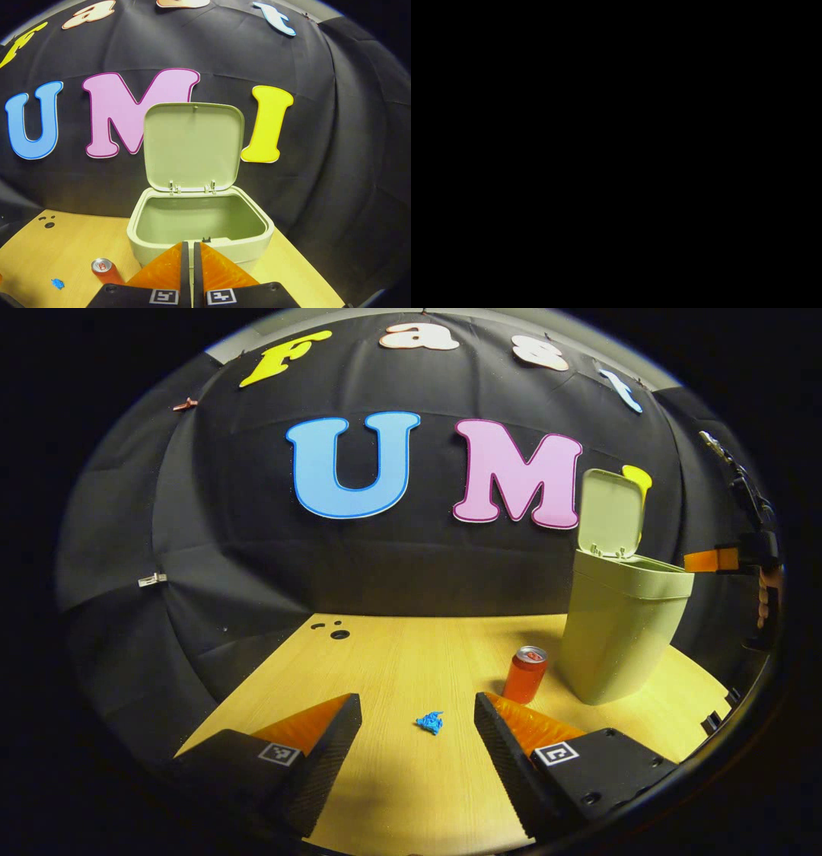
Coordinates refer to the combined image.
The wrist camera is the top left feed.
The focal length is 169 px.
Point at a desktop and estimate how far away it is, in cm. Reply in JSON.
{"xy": [63, 246], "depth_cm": 42.1}
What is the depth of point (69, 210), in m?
0.602
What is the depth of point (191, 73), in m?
0.385
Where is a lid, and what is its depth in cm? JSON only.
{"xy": [193, 147], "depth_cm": 31.1}
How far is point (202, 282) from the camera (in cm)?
8.2
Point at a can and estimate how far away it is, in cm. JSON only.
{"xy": [105, 270], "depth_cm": 27.1}
